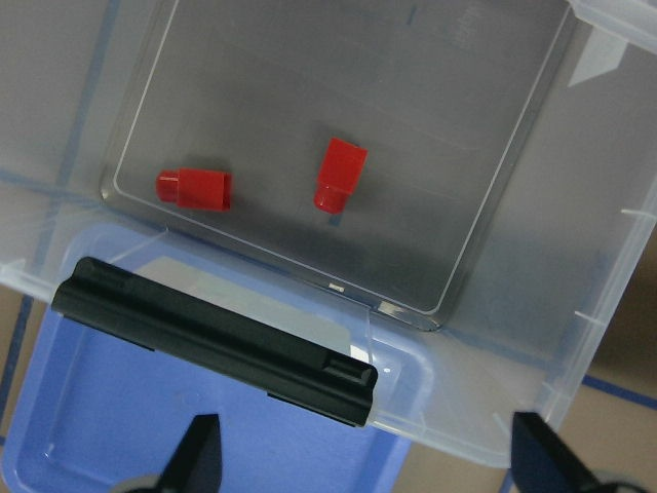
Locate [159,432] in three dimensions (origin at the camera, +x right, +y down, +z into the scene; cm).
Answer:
(-16.0, 17.3, 44.0)

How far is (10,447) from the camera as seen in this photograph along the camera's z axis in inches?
16.49

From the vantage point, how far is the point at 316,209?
41.5cm

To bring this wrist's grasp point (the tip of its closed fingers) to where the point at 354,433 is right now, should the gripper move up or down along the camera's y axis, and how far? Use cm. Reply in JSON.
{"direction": "down", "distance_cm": 11.6}

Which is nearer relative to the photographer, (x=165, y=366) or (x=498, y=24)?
(x=498, y=24)

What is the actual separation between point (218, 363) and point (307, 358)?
4.8cm

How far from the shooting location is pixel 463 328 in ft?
1.323

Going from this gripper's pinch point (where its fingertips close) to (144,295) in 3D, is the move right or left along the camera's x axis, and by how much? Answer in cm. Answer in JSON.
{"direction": "left", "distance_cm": 11.4}

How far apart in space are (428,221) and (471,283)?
0.067 m

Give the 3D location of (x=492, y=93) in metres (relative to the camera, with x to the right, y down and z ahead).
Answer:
(0.136, -0.130, 0.405)

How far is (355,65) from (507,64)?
0.422ft

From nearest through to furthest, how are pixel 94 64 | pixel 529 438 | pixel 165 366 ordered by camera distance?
pixel 529 438
pixel 94 64
pixel 165 366

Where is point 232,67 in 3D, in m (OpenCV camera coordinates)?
(-0.084, -0.150, 0.400)

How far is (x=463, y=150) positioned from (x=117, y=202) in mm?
303

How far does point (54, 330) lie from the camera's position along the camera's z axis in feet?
1.329

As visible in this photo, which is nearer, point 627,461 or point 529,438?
point 529,438

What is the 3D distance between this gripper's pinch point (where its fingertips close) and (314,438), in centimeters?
30.7

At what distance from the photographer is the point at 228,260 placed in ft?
1.327

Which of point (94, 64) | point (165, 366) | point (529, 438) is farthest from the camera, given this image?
point (165, 366)

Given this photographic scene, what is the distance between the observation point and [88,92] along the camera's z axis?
39.5 centimetres

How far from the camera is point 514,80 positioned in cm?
40.3

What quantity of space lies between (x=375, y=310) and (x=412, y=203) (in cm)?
10.0

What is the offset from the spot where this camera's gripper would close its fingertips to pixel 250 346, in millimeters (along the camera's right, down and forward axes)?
(-56, -4, 97)

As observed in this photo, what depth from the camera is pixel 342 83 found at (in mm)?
403

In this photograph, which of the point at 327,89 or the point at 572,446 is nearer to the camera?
the point at 327,89

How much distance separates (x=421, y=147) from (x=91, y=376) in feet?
1.181

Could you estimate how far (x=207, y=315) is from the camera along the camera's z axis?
25.9cm
